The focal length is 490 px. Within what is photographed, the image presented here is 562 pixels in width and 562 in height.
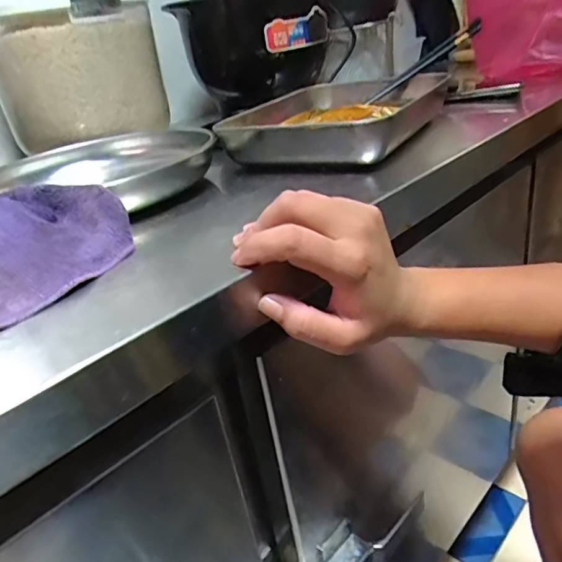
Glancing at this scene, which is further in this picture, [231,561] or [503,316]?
[231,561]

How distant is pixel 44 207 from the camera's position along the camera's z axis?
1.240 ft

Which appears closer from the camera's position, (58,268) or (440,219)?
(58,268)

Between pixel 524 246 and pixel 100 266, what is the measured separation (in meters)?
1.059

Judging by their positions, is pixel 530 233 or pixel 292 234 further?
pixel 530 233

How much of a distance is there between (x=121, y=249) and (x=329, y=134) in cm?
20.9

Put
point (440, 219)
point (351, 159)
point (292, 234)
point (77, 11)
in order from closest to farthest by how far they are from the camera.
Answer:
point (292, 234) < point (351, 159) < point (440, 219) < point (77, 11)

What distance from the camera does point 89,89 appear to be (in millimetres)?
622

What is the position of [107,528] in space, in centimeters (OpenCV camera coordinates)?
(-17.8, 25.3, 49.9)

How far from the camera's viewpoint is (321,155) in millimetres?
464

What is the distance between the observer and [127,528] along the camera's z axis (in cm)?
50.1

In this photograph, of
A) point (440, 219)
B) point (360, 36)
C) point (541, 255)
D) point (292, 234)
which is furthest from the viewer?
point (541, 255)

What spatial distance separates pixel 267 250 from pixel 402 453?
93.5cm

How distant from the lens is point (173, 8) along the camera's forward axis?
2.510ft

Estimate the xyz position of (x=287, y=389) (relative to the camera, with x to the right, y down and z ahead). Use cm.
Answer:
(1.0, 15.9, 71.5)

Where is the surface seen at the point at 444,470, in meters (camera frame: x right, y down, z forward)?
(0.370, 0.430, 1.107)

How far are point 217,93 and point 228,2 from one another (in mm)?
134

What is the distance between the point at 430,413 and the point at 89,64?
1.471 m

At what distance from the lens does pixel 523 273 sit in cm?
37.1

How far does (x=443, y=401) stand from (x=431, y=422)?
4.42 inches

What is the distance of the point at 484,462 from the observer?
118.8 centimetres

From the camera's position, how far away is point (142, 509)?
0.502m

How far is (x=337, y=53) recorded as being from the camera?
97.4 centimetres
